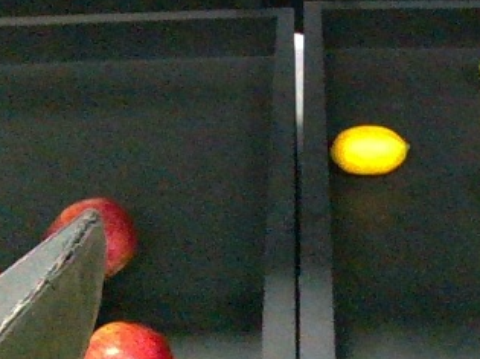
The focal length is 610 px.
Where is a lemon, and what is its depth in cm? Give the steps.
Position in the image: (366, 149)
Endpoints: (370, 125), (370, 174)
Size in the image = 174 - 125 = 49 px
Actual size ≈ 5.7 cm
Distance from the camera = focal length * actual size / size in the image = 610 * 5.7 / 49 = 71.0 cm
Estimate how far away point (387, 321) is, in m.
0.534
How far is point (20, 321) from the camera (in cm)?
7.4
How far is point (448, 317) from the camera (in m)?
0.540
